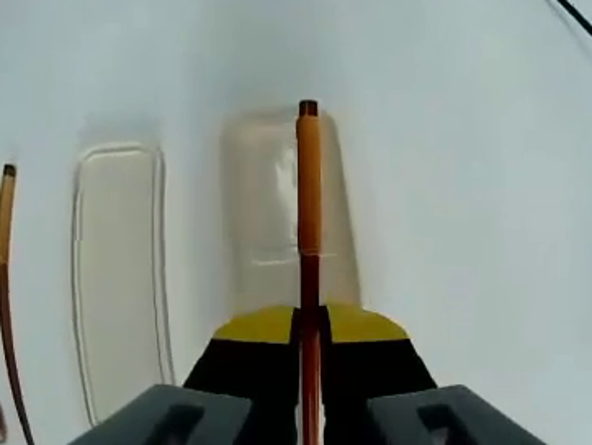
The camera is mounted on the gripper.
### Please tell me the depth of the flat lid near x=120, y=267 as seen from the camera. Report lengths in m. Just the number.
0.160

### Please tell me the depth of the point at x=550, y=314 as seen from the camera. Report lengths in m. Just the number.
0.153

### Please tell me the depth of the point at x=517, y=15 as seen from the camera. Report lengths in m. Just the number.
0.181

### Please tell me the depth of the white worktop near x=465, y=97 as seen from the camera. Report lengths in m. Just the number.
0.172

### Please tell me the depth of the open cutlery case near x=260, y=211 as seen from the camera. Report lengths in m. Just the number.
0.158

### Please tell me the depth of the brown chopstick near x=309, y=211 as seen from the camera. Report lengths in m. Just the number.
0.128

